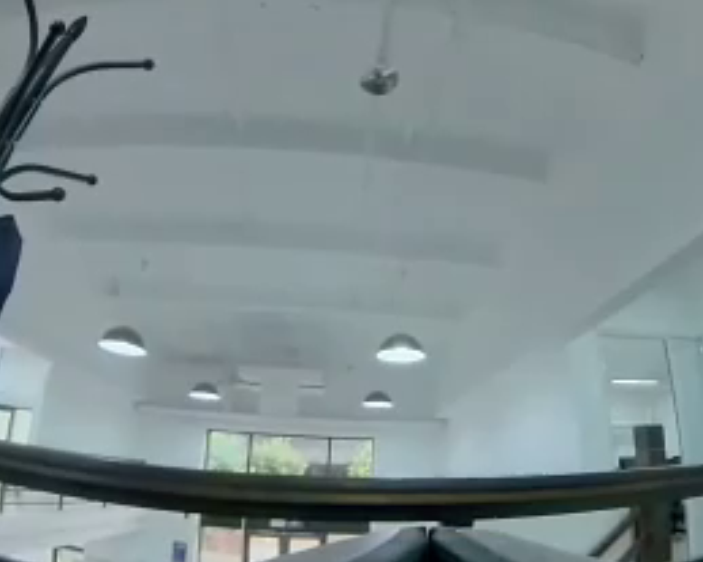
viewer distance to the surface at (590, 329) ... 3.4 meters.
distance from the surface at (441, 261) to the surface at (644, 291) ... 2.5 meters.
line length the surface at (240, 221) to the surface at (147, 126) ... 1.4 meters.
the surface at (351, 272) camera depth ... 5.1 meters.
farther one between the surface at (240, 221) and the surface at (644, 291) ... The surface at (240, 221).
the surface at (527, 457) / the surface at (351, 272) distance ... 3.0 meters.
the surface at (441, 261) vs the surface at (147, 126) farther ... The surface at (441, 261).
